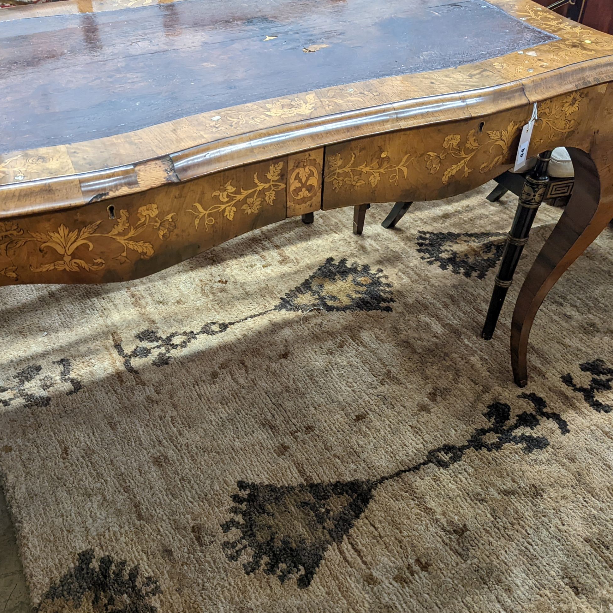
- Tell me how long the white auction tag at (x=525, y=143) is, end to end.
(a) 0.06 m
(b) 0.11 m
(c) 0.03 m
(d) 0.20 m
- (b) 0.11 m
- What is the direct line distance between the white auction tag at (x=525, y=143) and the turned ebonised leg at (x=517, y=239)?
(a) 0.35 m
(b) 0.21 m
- (a) 0.35 m
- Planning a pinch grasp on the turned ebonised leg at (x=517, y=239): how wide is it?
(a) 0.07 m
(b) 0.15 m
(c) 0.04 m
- (c) 0.04 m
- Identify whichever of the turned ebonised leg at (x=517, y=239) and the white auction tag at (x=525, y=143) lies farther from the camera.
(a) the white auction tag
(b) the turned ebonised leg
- (b) the turned ebonised leg
